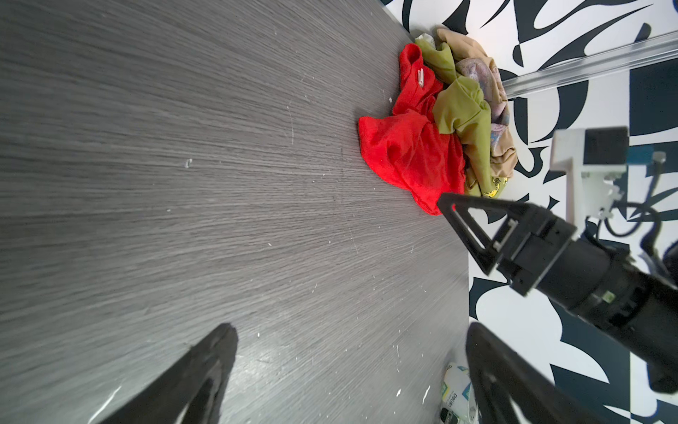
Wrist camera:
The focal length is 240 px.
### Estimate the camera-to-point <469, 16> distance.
40.1 cm

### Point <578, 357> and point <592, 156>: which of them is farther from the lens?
point <578, 357>

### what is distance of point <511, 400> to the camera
6.9 cm

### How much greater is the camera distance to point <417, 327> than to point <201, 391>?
31.0 cm

